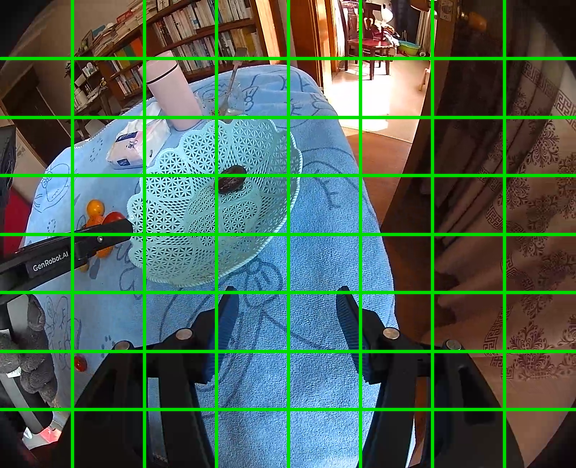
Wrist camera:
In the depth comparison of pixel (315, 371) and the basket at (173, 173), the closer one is pixel (315, 371).
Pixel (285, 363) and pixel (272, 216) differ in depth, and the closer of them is pixel (285, 363).
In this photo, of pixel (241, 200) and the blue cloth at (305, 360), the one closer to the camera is the blue cloth at (305, 360).
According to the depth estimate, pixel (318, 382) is 151 millimeters from the camera.
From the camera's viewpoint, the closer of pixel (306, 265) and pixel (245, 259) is pixel (245, 259).
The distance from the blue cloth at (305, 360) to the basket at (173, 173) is 277 millimeters.
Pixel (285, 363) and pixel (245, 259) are 97 millimeters apart.
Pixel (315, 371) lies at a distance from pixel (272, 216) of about 151 millimeters.
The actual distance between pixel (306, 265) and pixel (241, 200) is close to 113 millimeters.
